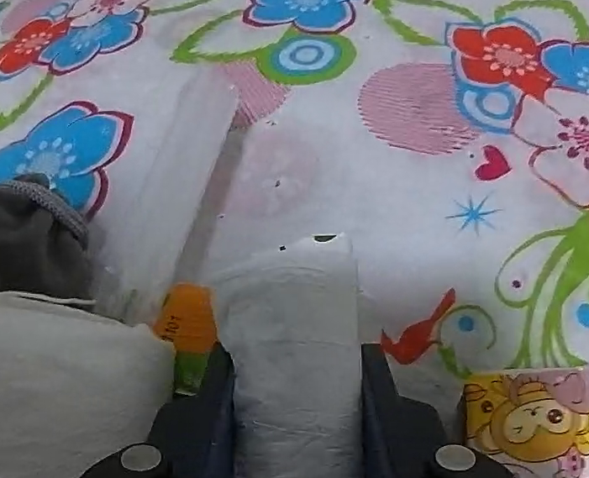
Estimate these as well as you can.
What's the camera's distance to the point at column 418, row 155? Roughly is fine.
20 cm
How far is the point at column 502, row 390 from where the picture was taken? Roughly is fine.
11 cm
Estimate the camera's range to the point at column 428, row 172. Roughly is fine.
19 cm
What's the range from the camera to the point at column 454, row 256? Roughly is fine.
17 cm
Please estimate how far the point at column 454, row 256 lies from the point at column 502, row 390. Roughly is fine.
6 cm
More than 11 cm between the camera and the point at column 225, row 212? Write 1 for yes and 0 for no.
1
